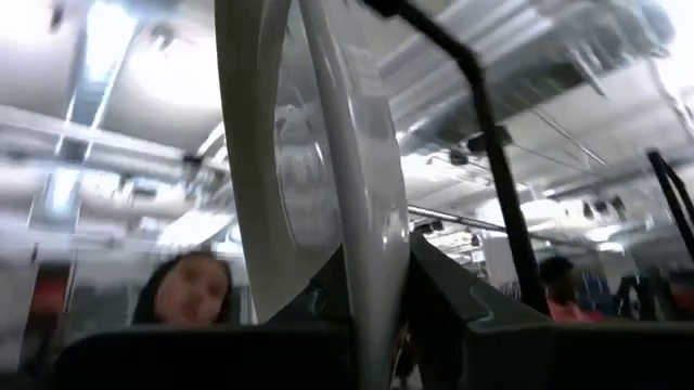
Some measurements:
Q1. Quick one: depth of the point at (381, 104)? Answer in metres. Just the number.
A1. 0.09

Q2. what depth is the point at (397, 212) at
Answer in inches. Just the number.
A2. 3

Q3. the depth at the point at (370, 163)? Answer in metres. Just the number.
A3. 0.08

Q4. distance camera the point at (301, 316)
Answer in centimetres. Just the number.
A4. 6

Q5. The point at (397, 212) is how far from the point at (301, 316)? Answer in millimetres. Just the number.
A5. 36

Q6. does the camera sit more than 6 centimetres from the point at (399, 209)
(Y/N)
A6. Y

